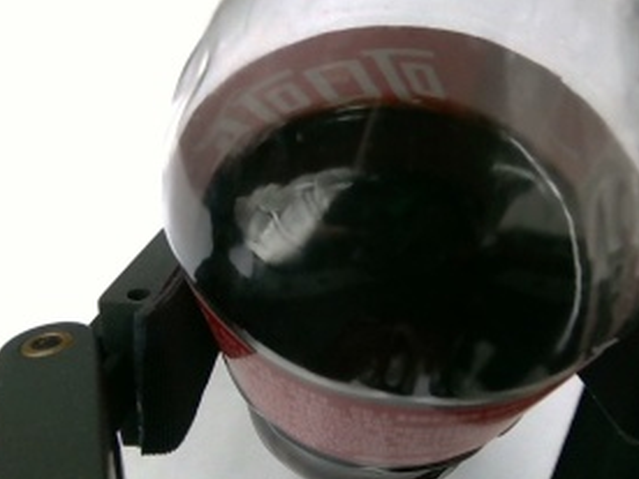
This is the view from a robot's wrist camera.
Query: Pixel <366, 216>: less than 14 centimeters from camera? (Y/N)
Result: Y.
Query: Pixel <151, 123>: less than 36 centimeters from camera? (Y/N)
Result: Y.
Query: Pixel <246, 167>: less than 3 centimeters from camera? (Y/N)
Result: N.
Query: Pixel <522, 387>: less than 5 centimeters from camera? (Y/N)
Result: N.
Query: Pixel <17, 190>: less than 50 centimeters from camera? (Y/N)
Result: Y.
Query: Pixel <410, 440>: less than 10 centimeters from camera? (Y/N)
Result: Y.
